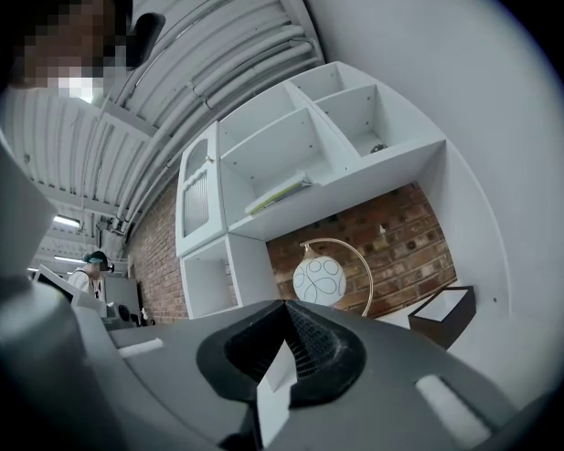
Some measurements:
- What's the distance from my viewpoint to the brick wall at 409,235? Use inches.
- 16.6 in.
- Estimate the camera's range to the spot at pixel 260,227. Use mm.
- 450 mm.
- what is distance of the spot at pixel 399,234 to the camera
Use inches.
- 17.3 in.
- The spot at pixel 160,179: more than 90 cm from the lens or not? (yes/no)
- Yes.
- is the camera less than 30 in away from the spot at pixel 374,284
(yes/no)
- Yes.
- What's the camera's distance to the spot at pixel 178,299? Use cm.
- 96.4 cm.
